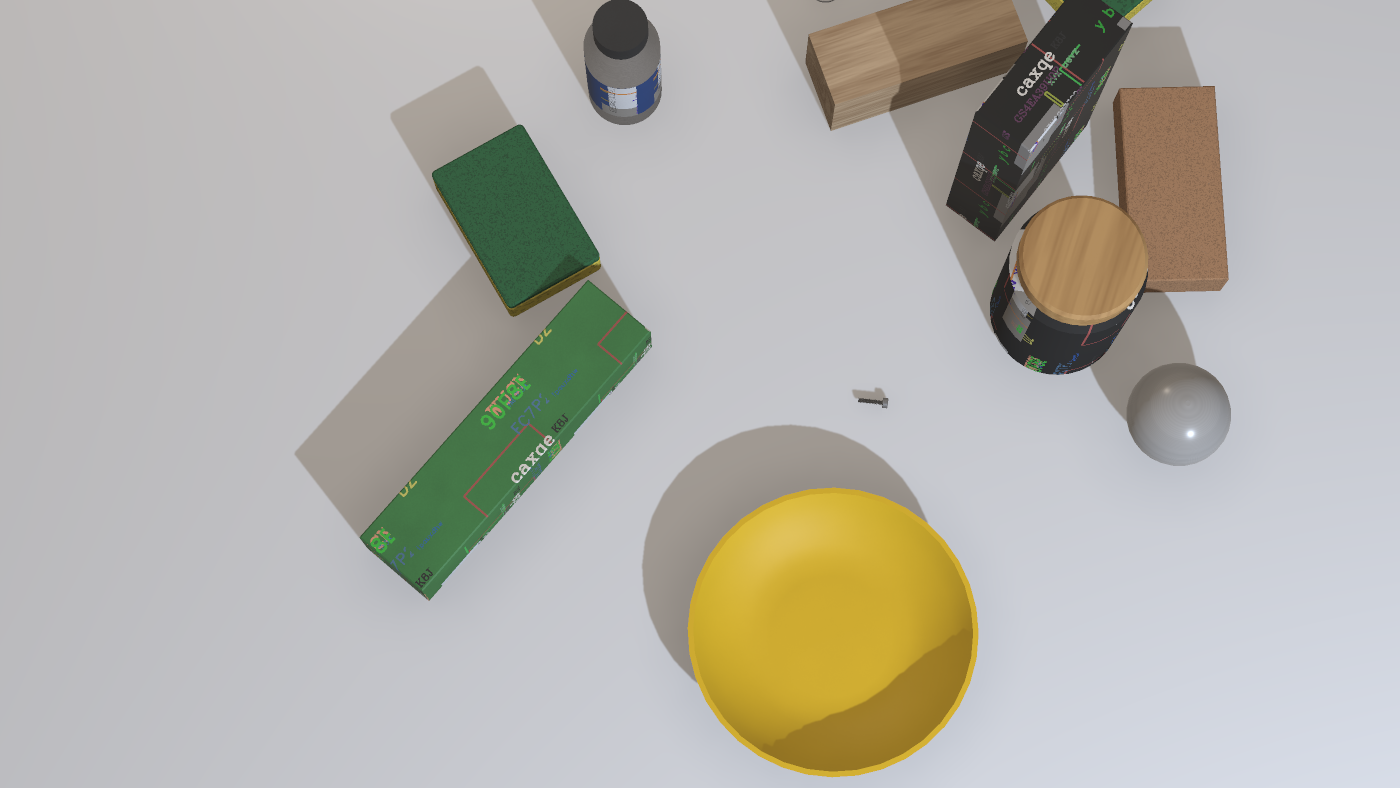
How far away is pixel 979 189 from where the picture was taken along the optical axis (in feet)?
4.746

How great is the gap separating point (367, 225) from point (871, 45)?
0.303 meters

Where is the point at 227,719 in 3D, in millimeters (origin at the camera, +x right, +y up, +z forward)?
(-258, -178, 1445)

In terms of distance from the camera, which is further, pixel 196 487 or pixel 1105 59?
pixel 196 487

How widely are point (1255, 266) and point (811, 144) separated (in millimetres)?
261

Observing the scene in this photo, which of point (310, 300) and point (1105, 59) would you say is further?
point (310, 300)

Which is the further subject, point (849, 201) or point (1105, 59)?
point (849, 201)

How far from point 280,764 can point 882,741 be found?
0.327 meters

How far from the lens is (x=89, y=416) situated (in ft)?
4.864

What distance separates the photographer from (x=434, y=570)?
142.6cm

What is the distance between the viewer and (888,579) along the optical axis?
145.8 cm

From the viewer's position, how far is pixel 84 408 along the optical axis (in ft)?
4.867

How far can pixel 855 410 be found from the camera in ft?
4.869

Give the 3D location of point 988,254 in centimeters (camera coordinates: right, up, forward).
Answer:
(16.4, 7.9, 150.4)

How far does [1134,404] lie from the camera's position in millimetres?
1444

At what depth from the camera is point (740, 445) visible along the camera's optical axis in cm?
147.9

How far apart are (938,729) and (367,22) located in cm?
52.1
